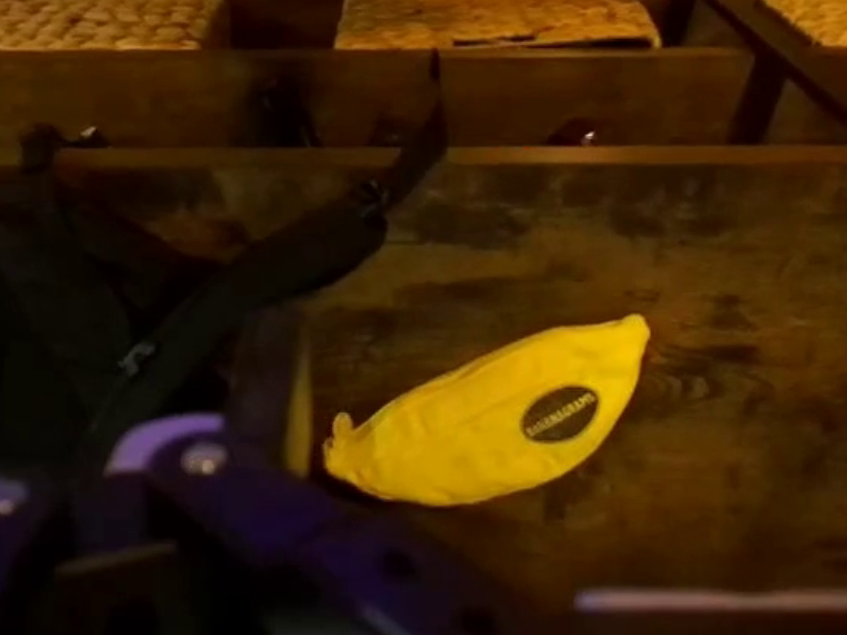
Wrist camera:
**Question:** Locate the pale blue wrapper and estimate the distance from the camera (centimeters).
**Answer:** The camera can't see the pale blue wrapper from here.

